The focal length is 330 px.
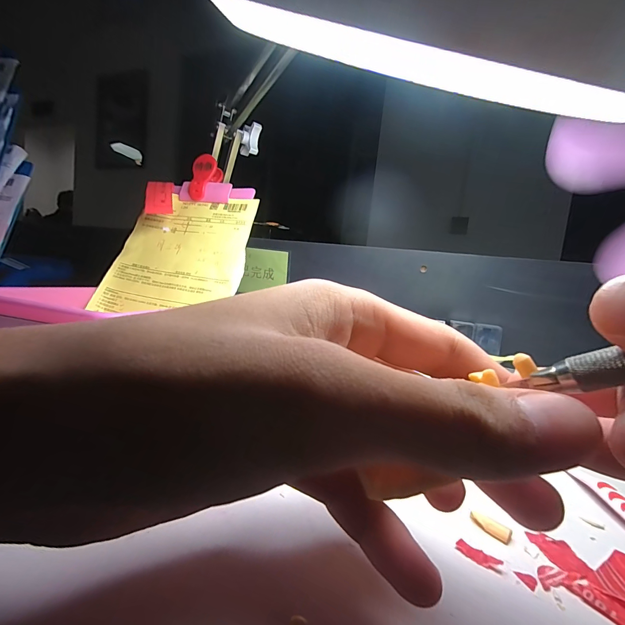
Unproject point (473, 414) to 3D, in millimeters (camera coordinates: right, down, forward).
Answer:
(33, 21, 68)

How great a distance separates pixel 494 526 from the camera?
0.144 m

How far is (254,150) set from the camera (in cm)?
46.1

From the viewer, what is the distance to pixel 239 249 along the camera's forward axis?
37.5 cm

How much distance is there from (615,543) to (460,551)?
7.6 cm

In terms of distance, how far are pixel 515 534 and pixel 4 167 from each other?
54.0 centimetres

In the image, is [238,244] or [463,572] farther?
[238,244]

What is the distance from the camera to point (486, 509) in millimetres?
160

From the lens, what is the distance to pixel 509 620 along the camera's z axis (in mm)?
107

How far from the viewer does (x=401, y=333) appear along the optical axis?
0.107 meters

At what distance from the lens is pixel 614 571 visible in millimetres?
130

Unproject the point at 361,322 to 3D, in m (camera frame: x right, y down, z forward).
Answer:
(0.015, 0.003, 0.101)

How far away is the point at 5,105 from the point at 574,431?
539mm

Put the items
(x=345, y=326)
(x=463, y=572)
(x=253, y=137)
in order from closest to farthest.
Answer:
(x=345, y=326) < (x=463, y=572) < (x=253, y=137)

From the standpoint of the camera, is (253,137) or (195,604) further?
(253,137)

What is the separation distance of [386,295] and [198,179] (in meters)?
0.311

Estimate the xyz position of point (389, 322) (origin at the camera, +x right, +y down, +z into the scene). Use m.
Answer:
(0.024, 0.003, 0.105)

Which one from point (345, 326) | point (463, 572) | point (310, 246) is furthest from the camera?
point (310, 246)

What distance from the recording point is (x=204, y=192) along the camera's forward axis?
0.409 meters

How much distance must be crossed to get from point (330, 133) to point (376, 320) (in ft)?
1.567

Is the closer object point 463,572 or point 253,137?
point 463,572

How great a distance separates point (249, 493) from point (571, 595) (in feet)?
0.394

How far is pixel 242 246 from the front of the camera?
0.376 meters
